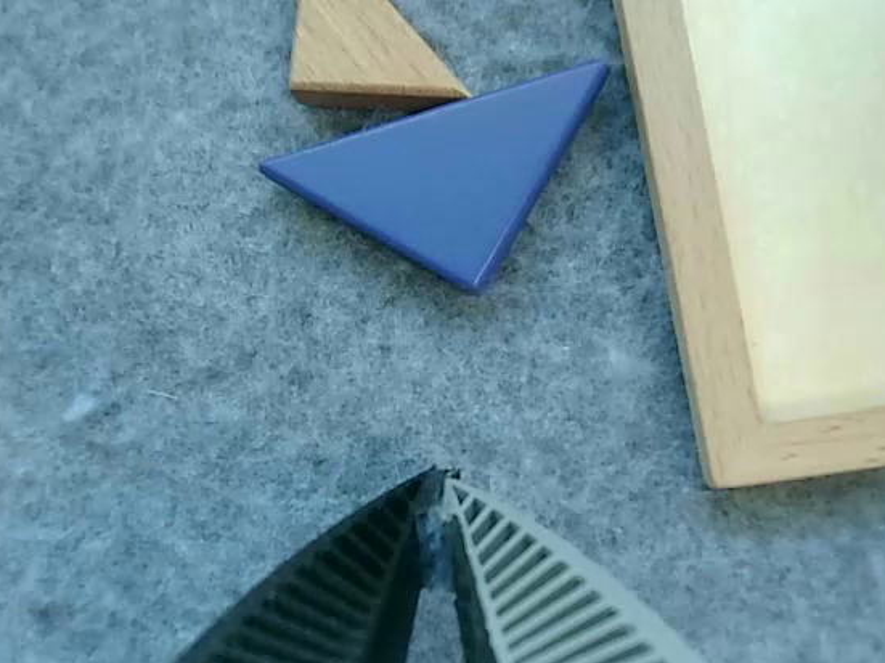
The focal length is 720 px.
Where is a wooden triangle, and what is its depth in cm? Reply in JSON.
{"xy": [368, 56], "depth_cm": 13.2}
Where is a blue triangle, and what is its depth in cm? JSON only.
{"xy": [447, 178], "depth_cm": 12.7}
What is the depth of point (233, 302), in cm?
14.0
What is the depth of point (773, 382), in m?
0.124
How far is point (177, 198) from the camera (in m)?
0.142
